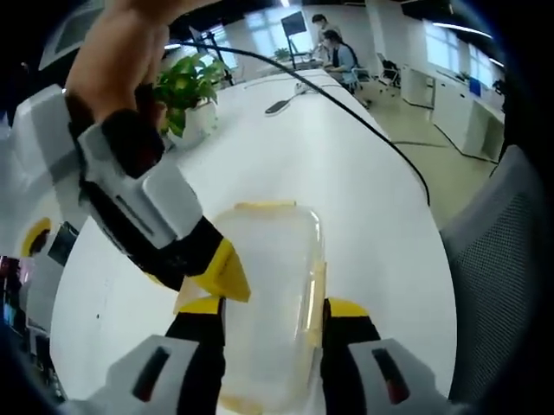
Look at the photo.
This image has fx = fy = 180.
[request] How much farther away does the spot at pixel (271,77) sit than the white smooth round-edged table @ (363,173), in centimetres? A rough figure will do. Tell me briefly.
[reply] The spot at pixel (271,77) sits 91 cm further back.
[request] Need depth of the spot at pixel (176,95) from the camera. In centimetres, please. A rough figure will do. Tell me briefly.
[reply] About 38 cm.
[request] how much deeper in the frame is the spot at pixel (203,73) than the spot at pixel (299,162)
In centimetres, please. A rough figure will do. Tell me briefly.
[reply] About 7 cm.
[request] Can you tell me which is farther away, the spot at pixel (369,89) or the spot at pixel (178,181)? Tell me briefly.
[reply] That would be the spot at pixel (369,89).
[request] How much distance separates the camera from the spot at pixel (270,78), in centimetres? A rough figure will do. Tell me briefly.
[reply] Maybe 115 cm.
